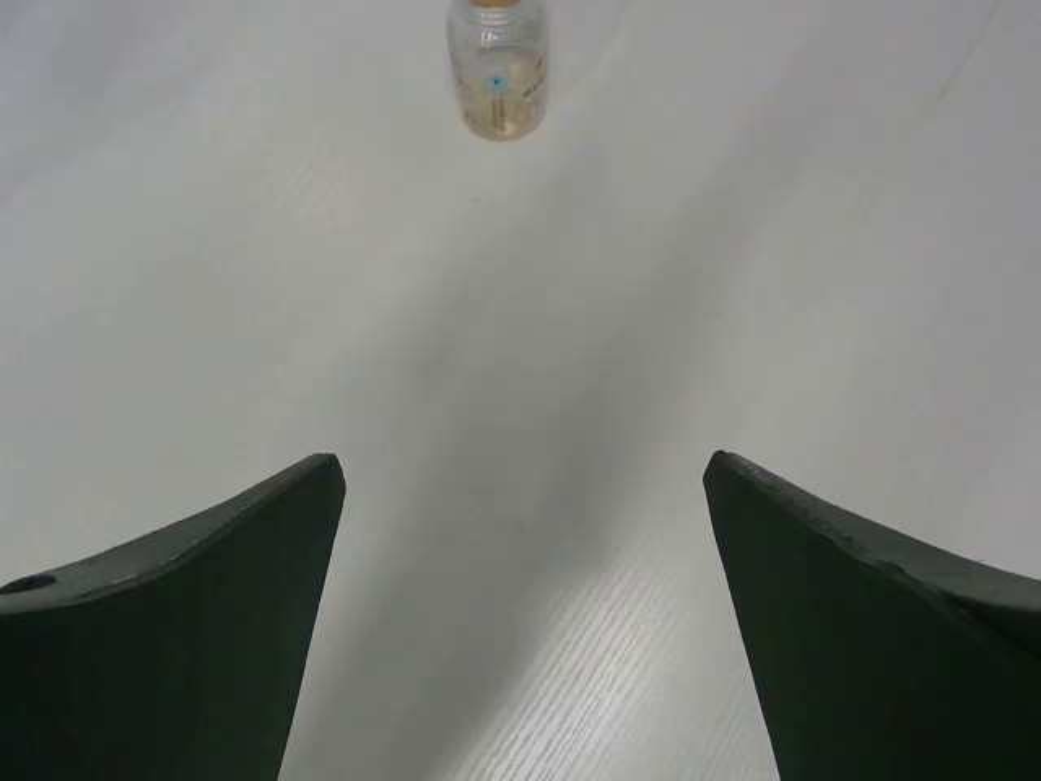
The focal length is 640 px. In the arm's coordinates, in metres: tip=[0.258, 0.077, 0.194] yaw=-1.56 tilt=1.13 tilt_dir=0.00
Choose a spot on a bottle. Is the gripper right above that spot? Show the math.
Bottle: pixel (496, 36)
Where the gripper would land: (523, 512)
Offset right in the image ≈ -0.011 m
Offset up in the image ≈ 0.211 m
Image right, in the arm's axes = (cos(yaw), sin(yaw)) = (cos(-1.56), sin(-1.56)) = (0.011, -1.000)
Image up, in the arm's axes = (-sin(yaw), cos(yaw)) = (1.000, 0.011)
Move = offset right · image right + offset up · image up = -0.011 · (0.011, -1.000) + 0.211 · (1.000, 0.011) = (0.211, 0.013) m
Target = tip + move = (0.258, 0.077) + (0.211, 0.013) = (0.469, 0.090) m
Length of the move = √(0.211² + 0.013²) = 0.211 m
Lined up (within 0.02 m)? 0.211 ≥ 0.02, so no
